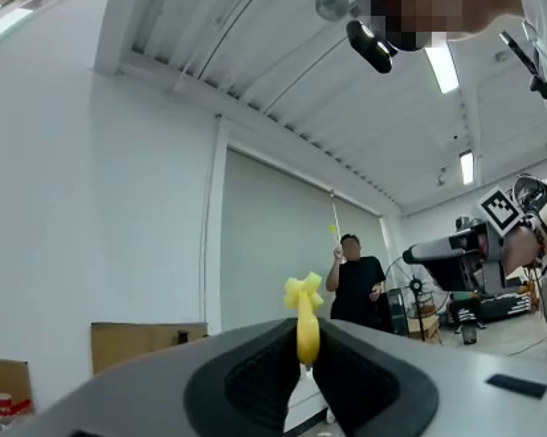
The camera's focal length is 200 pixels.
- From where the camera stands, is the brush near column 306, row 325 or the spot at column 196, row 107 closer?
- the brush near column 306, row 325
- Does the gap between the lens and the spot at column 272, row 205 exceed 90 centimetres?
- yes
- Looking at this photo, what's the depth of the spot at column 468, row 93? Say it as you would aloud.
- one hundred forty-eight centimetres
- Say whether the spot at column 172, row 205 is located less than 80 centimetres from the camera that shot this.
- no
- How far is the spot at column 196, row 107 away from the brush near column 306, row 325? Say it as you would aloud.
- two hundred six centimetres
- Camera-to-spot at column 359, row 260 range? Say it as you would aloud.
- one hundred seventy-four centimetres
